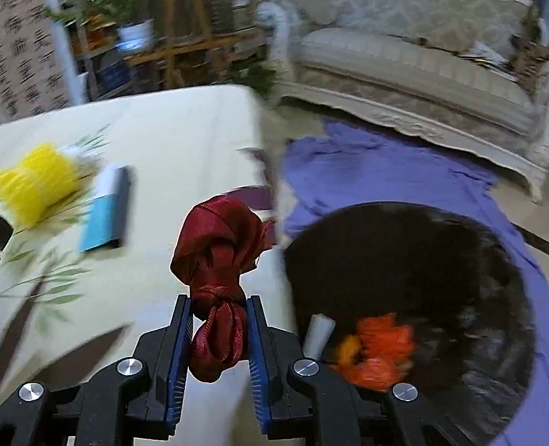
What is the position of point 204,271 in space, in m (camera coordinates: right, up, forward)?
(-0.025, -0.017, 0.114)

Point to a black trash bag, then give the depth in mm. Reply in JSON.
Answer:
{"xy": [418, 287], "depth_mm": 365}

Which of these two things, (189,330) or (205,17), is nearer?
(189,330)

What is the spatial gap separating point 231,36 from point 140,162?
132.3cm

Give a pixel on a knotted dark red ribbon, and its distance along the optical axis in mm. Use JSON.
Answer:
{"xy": [220, 250], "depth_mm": 117}

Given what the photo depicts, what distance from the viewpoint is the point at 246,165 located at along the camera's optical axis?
26.9cm

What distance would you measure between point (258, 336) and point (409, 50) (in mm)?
1638

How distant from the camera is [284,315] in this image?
0.561 feet

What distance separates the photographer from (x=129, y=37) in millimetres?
1114

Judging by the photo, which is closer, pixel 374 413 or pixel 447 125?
pixel 374 413

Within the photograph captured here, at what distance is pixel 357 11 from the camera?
68.34 inches

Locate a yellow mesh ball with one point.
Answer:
(37, 183)

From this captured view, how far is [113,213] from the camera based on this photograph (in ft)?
0.68

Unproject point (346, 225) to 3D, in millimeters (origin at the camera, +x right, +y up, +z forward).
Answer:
(77, -2, 338)

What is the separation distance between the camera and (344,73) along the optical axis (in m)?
1.49

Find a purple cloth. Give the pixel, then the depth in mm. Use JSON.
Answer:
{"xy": [402, 164], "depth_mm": 1397}

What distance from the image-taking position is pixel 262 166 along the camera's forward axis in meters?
0.27

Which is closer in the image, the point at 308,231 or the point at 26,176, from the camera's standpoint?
the point at 26,176

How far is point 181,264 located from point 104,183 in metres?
0.16

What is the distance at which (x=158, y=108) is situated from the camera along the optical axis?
37.2 centimetres

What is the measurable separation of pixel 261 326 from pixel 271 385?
2.6 centimetres
